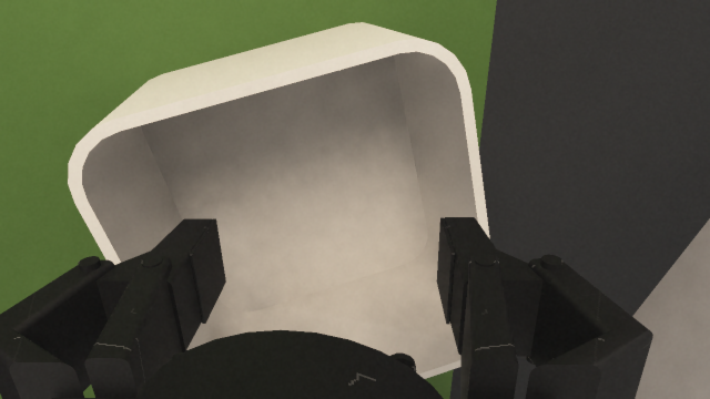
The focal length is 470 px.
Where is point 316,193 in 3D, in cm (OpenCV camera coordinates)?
(-1.9, -0.3, 23.8)

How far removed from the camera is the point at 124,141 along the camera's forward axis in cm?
18.4

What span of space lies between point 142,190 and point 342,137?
0.092 m

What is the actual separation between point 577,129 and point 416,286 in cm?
12.2

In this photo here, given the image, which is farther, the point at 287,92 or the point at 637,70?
the point at 637,70

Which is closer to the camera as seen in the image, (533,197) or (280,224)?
(280,224)

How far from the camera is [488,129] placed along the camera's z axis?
247 mm

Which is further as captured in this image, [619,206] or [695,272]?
[695,272]

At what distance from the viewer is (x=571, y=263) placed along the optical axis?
29.5cm

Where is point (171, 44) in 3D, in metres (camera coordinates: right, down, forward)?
(-0.078, -0.066, 0.201)

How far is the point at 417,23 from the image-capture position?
218mm

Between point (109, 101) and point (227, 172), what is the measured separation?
0.191ft

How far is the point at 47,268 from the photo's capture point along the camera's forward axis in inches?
9.05

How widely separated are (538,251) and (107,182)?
9.23 inches

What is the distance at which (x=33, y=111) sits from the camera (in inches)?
7.93

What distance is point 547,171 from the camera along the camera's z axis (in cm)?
26.4

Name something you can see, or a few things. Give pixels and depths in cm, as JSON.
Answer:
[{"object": "bin", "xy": [301, 183], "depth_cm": 23.5}]

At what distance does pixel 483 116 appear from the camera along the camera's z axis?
0.244 meters
